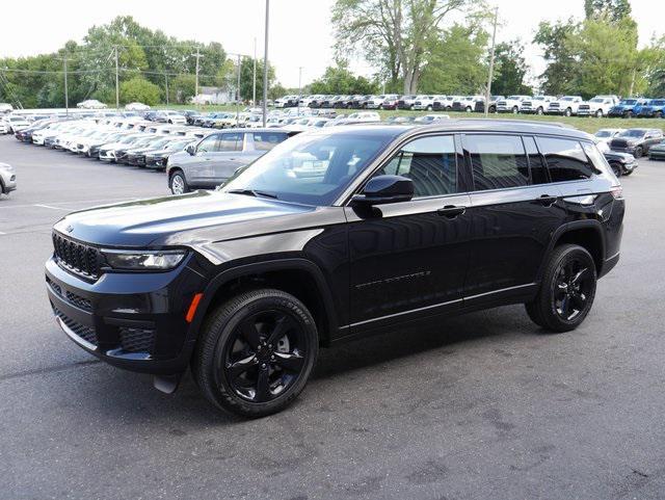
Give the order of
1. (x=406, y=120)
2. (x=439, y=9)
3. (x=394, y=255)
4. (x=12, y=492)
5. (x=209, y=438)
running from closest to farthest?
(x=12, y=492) → (x=209, y=438) → (x=394, y=255) → (x=406, y=120) → (x=439, y=9)

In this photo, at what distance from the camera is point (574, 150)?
5.88m

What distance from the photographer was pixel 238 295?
3896 millimetres

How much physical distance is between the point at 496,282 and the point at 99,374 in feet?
10.0

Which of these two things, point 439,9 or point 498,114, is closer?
point 498,114

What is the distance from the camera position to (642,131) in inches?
1490

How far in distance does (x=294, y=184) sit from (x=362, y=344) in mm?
1556

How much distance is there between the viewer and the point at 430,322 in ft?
15.9

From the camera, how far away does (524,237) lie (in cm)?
531

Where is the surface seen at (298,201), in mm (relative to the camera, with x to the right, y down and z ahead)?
(-229, -331, 4445)

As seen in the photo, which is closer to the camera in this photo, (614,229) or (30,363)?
(30,363)

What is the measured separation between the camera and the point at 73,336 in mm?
4023

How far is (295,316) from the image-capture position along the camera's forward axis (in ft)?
13.3

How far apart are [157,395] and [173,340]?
841mm

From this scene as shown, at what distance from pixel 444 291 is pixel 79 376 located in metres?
2.67

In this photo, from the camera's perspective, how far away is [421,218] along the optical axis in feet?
15.1

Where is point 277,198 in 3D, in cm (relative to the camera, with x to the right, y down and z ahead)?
(-38, -36, 458)

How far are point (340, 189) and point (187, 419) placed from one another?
1.75 m

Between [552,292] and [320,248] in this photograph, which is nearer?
[320,248]

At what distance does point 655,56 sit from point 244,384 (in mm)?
85504

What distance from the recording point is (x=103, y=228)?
3879 mm

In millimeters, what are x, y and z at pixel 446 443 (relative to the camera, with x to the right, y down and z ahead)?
(645, 1096, 3721)

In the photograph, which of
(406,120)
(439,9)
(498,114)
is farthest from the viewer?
(439,9)
